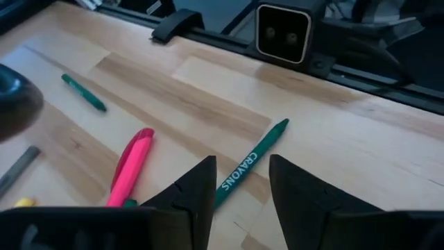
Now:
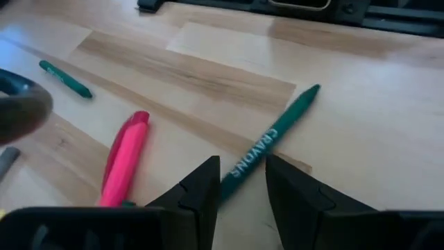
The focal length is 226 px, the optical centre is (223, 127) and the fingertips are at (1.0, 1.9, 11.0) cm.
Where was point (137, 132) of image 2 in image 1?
[143, 145]
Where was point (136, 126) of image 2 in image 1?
[143, 139]
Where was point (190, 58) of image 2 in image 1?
[190, 87]
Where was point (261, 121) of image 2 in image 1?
[243, 146]
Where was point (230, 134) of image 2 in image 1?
[219, 155]
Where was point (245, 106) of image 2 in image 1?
[231, 133]
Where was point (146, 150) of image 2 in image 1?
[149, 160]
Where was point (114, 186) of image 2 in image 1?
[122, 187]
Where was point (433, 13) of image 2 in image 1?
[378, 77]
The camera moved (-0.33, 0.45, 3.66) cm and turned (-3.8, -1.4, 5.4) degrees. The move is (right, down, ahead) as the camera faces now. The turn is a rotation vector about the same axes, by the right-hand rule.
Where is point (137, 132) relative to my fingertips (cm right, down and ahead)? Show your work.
In image 1: (143, 145)
Lens distortion: small
Corrected for the turn = (143, 145) rotated by (3.8, 1.4, -5.4) degrees = (151, 137)
Disparity in x = 151 - 137 = 14 px
Pixels from centre = 151 - 223 = -72 px
Depth = (focal length * move right - pixels from centre * move ahead) / disparity = (226 * (-0.33) - (-72) * 3.66) / 14 = (-74.58 - (-263.52)) / 14 = 188.94 / 14 = 13.5 cm
Right of the camera = (x - centre x) * depth / focal length = (137 - 223) * 13.5 / 226 = -5.1 cm
Down from the camera = (y - centre y) * depth / focal length = (132 - 127) * 13.5 / 226 = 0.3 cm
Offset = (right, down, depth) - fingertips = (-5.1, 0.3, 13.5) - (1.0, 1.9, 11.0) = (-6.1, -1.6, 2.5) cm
Would closing now pinch that exact spot? no
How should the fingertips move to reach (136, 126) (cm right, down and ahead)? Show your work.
In image 1: (143, 139)
Lens distortion: small
Corrected for the turn = (143, 139) rotated by (3.8, 1.4, -5.4) degrees = (150, 131)
Disparity in x = 150 - 136 = 14 px
Pixels from centre = 150 - 223 = -73 px
Depth = (focal length * move right - pixels from centre * move ahead) / disparity = (226 * (-0.33) - (-73) * 3.66) / 14 = (-74.58 - (-267.18)) / 14 = 192.6 / 14 = 13.8 cm
Right of the camera = (x - centre x) * depth / focal length = (136 - 223) * 13.8 / 226 = -5.3 cm
Down from the camera = (y - centre y) * depth / focal length = (126 - 127) * 13.8 / 226 = -0.1 cm
Offset = (right, down, depth) - fingertips = (-5.3, -0.1, 13.8) - (1.0, 1.9, 11.0) = (-6.3, -2.0, 2.8) cm
Would closing now pinch that exact spot? no
